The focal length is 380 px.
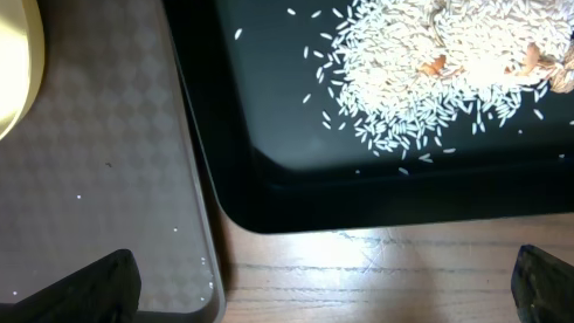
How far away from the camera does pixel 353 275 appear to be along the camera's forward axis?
265mm

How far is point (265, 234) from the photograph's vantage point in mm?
212

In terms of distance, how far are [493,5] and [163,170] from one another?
22.3 cm

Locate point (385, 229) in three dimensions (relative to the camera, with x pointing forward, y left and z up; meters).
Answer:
(0.246, -0.065, -0.045)

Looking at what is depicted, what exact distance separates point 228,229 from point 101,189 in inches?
3.86

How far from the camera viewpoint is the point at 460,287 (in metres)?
0.248

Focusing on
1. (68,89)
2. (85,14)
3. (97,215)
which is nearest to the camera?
(85,14)

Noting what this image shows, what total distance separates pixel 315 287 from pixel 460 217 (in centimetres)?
12.9

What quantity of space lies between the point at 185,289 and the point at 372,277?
143 millimetres

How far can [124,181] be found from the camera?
0.916 feet

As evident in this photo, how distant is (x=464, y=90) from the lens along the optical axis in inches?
7.70

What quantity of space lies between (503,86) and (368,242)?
128mm

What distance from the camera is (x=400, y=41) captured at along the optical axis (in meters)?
0.194

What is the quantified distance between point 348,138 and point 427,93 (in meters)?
0.052

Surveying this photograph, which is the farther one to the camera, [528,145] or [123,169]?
[123,169]

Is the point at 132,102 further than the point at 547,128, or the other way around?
the point at 132,102

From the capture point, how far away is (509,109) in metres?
0.195

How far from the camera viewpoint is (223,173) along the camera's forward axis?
0.718 ft

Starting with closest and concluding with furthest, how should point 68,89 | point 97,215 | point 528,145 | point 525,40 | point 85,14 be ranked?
point 525,40 < point 528,145 < point 85,14 < point 68,89 < point 97,215

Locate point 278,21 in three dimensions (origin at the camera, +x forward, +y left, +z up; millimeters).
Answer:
(211, 4, 79)

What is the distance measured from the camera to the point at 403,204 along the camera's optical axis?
0.208 m

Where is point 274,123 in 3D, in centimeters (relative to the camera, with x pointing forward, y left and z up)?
(23.4, 0.7, 2.3)
